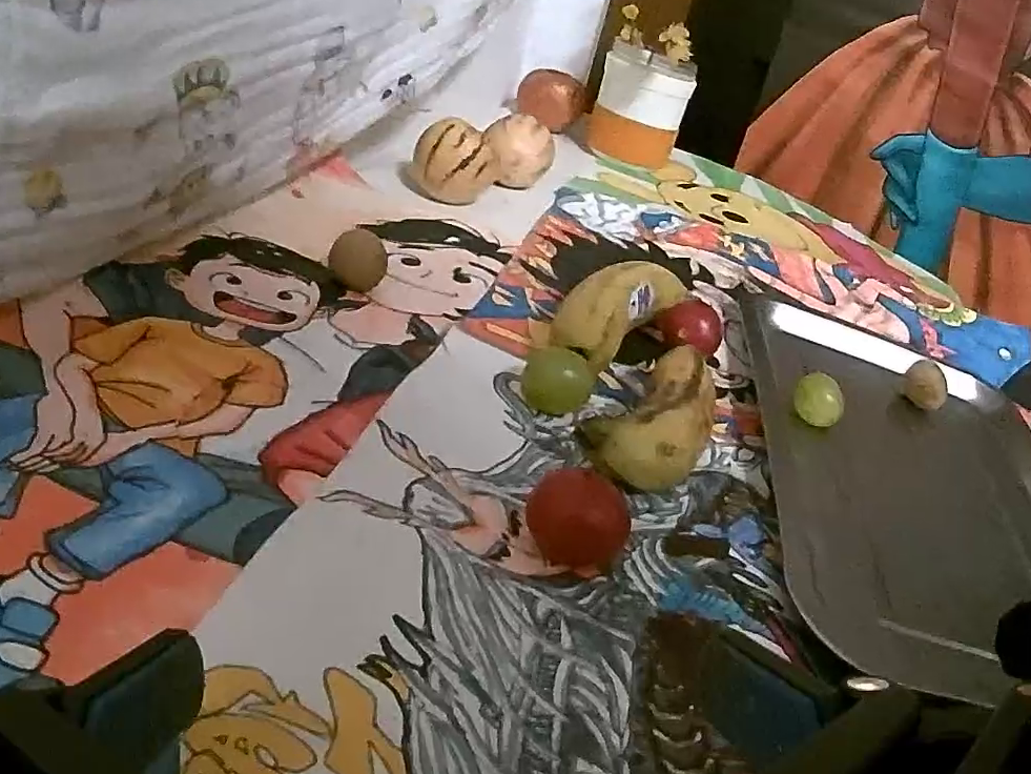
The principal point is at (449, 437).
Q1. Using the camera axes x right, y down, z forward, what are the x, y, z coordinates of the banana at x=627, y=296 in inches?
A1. (3.1, -2.6, 13.2)

